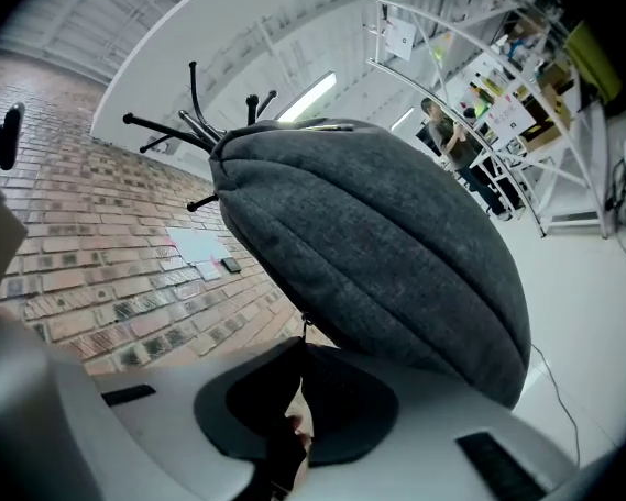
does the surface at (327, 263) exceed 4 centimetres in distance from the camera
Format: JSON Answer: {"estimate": true}
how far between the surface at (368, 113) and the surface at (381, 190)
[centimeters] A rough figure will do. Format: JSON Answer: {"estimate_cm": 465}
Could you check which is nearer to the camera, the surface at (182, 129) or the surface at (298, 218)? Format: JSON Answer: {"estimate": "surface at (298, 218)"}
